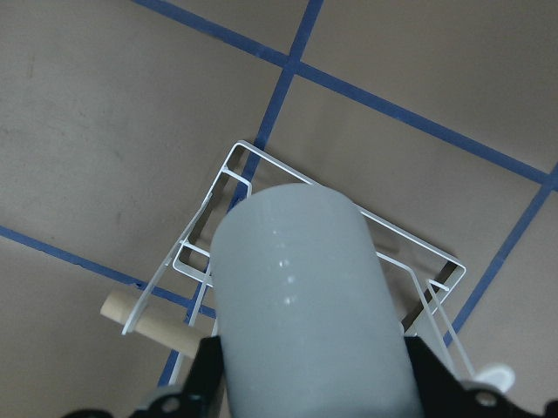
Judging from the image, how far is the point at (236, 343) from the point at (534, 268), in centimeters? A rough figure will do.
That's roughly 34 cm.
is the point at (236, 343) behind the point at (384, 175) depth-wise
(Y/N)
N.
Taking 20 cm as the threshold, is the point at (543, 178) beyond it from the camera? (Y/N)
Y.
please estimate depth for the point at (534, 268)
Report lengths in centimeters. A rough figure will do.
Looks like 36 cm.
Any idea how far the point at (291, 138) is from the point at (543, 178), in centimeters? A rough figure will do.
roughly 21 cm
